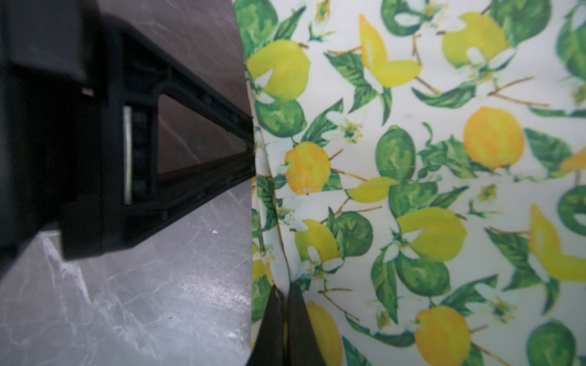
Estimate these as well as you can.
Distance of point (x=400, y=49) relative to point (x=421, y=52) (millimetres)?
~11 mm.
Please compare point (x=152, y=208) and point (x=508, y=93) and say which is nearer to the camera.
Point (x=152, y=208).
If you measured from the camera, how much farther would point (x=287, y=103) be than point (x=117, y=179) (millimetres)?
~45 mm.
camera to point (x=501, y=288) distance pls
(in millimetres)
~94 mm.
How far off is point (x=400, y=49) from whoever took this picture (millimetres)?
~101 mm.
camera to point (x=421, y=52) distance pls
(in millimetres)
~101 mm.
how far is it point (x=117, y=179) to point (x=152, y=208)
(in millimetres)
~15 mm.
